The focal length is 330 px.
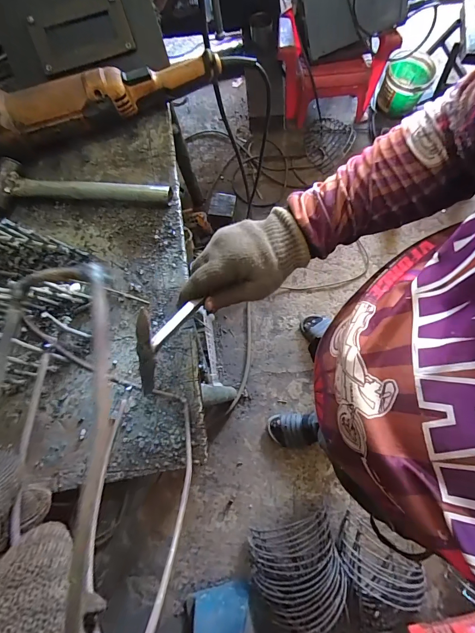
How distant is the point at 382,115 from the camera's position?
1394 millimetres

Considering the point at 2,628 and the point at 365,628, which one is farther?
the point at 365,628

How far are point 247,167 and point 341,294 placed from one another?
68.1cm

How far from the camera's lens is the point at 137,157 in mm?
452

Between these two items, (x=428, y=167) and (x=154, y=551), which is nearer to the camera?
(x=428, y=167)

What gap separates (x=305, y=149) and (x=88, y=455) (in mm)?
1417

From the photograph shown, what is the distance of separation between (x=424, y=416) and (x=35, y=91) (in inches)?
21.43

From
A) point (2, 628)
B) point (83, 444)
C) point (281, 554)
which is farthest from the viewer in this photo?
point (281, 554)

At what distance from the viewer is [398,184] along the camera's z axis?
31.5 cm

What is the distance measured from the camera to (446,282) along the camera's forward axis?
0.763 feet

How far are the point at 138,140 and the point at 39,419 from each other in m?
0.374

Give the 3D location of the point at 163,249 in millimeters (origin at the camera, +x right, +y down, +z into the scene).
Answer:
(-92, -85, 416)

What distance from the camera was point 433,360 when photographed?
0.229 m

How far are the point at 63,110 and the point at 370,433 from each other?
0.498m

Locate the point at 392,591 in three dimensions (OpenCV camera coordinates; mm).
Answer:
(430, 750, 982)

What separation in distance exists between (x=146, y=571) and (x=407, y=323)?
129.5cm

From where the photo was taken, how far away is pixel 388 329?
0.843ft

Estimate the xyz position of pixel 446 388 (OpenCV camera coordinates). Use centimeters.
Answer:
(13.7, 4.6, 21.9)

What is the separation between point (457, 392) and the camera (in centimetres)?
21.4

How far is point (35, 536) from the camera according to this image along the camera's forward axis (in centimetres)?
16.9

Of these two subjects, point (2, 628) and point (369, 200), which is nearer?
point (2, 628)

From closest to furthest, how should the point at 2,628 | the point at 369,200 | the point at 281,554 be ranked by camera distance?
the point at 2,628 → the point at 369,200 → the point at 281,554

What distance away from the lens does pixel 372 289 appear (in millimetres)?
308
